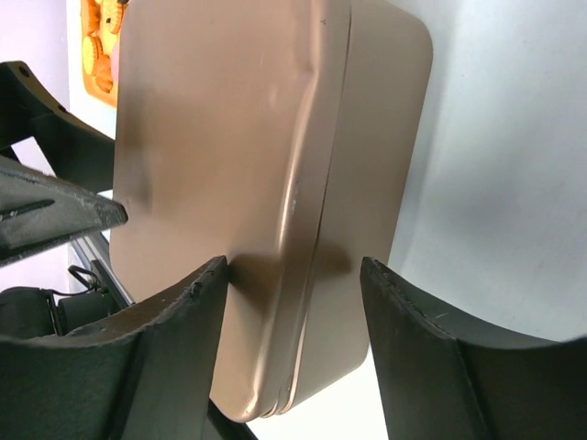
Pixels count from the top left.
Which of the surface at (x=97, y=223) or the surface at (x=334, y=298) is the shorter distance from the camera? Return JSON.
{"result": "surface at (x=334, y=298)"}
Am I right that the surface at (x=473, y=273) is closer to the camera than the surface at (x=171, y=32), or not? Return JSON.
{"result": true}
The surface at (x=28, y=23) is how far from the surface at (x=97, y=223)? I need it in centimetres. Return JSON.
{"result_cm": 58.4}
